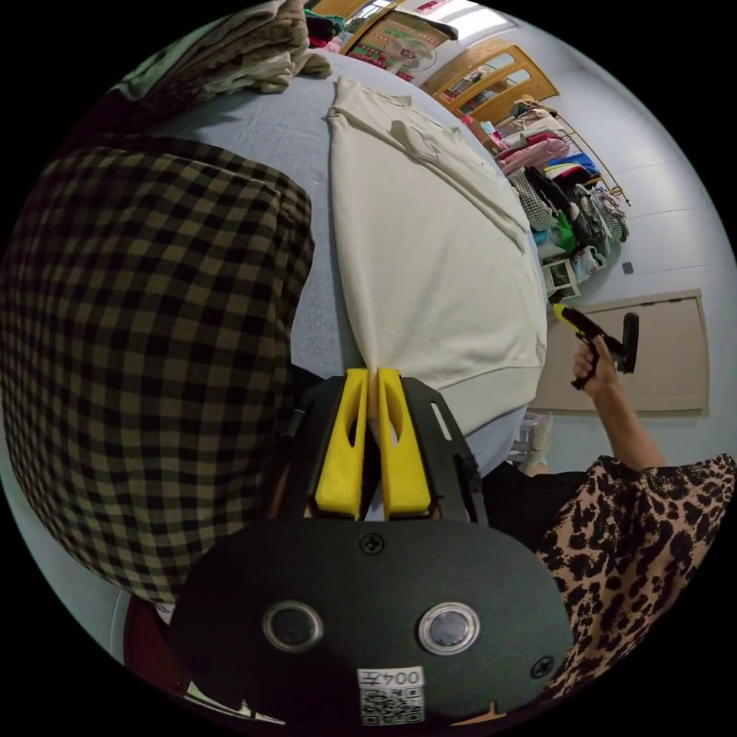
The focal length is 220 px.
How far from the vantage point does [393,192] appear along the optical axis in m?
0.217

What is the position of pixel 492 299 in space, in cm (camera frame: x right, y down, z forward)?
(19.9, -12.4, 31.2)

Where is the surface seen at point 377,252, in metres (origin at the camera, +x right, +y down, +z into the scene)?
(0.006, -0.122, 0.196)

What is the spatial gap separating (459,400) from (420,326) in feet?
0.328

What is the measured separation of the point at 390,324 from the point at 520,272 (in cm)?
43.5

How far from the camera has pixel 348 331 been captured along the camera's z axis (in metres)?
0.180

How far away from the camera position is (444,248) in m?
0.258

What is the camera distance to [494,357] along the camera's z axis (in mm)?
293

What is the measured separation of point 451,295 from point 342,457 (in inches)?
9.69

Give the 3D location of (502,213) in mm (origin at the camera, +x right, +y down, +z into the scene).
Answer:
(323, -396, 385)

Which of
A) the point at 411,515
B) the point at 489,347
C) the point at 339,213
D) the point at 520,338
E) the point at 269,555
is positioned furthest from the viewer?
the point at 520,338

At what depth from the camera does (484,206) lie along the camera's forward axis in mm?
343

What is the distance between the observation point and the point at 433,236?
0.247 m

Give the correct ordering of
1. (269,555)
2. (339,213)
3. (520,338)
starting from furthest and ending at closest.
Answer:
(520,338), (339,213), (269,555)

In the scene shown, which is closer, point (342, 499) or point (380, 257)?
point (342, 499)

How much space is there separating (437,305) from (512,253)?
0.360 meters

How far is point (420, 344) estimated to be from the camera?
0.216 meters

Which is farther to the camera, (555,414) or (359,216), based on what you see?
(555,414)

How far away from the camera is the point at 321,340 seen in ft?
0.550

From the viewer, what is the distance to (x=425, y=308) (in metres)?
0.224

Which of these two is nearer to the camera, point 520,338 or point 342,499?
point 342,499

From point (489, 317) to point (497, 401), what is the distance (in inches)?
5.08

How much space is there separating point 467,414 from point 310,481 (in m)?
0.231
